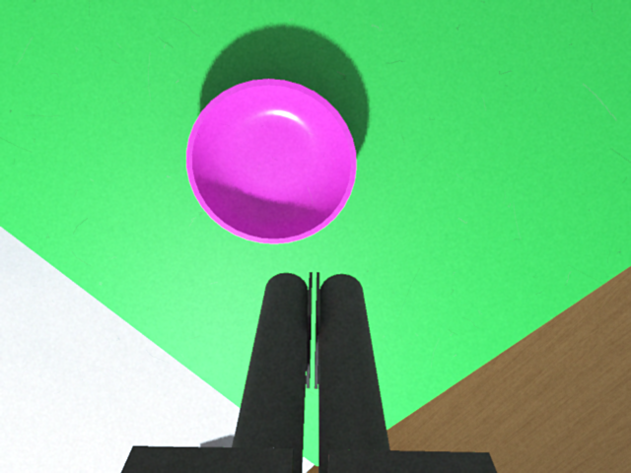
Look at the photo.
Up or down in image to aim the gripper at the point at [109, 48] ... Up
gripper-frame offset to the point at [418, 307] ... Right 67 mm, then down 101 mm, then forward 171 mm
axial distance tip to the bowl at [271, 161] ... 161 mm
